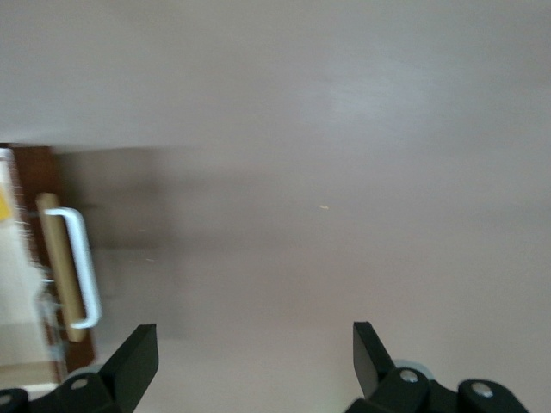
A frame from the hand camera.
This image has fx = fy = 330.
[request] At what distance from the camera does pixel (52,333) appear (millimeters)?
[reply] about 458 mm
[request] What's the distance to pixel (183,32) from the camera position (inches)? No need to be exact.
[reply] about 20 in
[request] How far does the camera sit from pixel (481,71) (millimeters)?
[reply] about 506 mm
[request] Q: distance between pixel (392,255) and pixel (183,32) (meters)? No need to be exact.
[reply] about 0.49 m
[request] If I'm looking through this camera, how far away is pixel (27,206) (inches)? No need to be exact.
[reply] about 17 in
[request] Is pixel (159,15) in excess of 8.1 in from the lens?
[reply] yes
